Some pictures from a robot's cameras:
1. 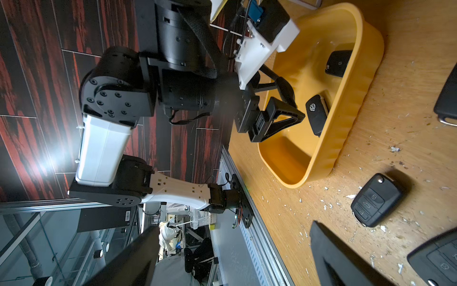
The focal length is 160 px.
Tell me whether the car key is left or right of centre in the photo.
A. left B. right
B. right
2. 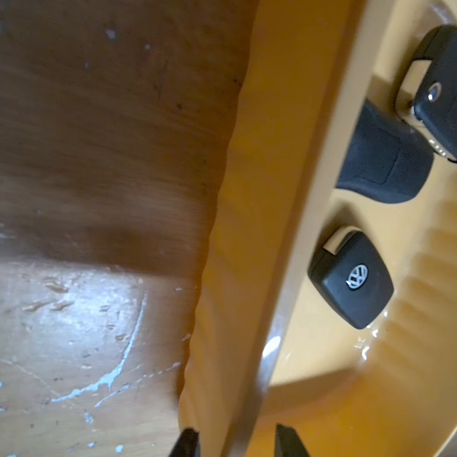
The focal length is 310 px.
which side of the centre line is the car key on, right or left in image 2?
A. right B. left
A. right
